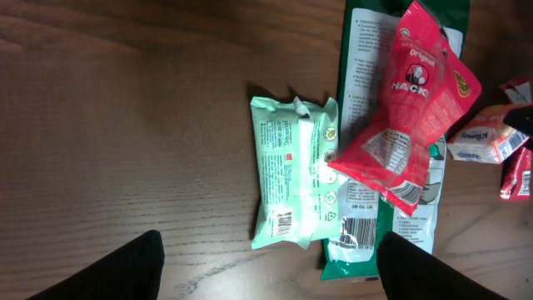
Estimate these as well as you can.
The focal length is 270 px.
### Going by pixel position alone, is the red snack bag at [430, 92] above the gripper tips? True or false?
True

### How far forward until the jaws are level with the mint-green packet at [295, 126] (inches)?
5.4 in

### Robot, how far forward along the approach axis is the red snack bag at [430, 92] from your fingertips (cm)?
14.2 cm

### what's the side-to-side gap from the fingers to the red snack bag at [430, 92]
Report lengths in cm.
Right by 12.9 cm

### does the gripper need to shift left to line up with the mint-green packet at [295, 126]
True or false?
False

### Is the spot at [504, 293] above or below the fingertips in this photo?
Below

